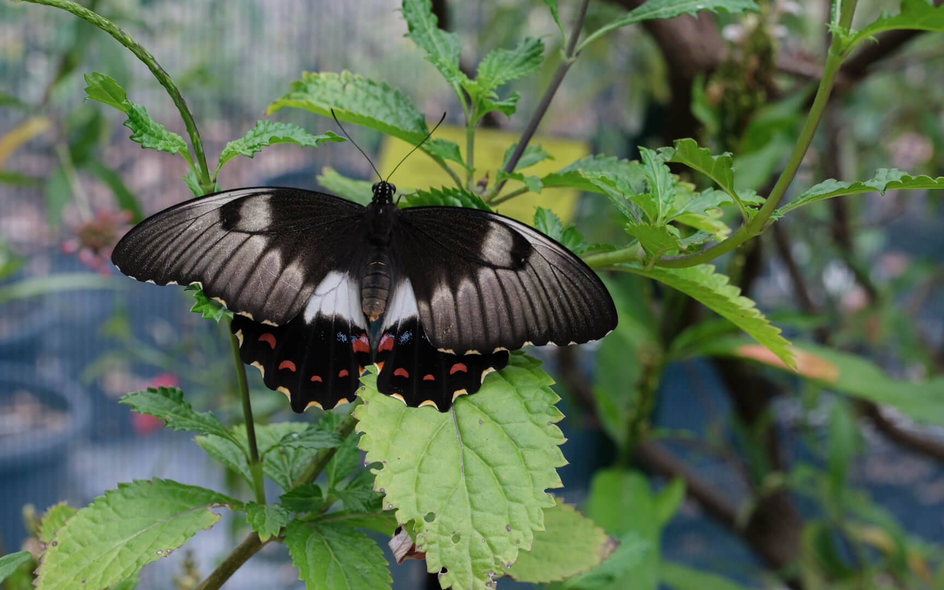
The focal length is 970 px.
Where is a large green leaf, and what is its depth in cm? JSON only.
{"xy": [363, 107], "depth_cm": 23.9}
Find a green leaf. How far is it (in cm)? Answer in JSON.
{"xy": [469, 468], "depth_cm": 19.1}
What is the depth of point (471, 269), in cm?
23.2
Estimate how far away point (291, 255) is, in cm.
23.7
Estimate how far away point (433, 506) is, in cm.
18.5
